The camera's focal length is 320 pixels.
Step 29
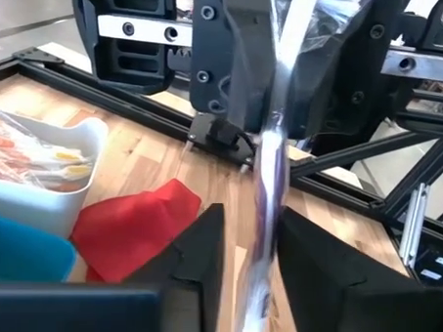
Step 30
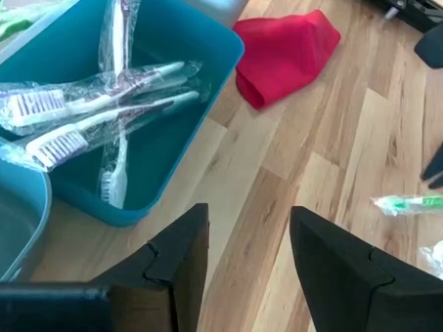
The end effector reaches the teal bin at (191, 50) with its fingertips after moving 4.0 cm to the left, 6.0 cm up and 22.2 cm forward.
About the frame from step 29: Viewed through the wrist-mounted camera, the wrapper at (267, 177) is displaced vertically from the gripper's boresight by 2.3 cm up.
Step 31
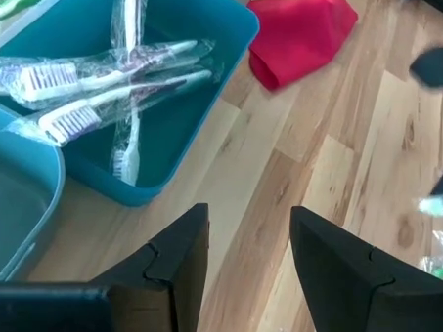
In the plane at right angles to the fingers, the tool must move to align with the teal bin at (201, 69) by 3.0 cm to the left and 4.3 cm up.
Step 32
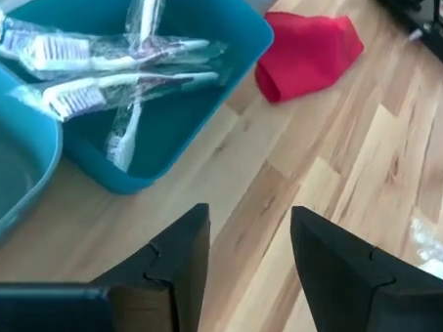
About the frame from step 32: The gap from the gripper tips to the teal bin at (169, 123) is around 17.9 cm.
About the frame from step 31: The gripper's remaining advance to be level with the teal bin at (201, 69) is 19.9 cm.
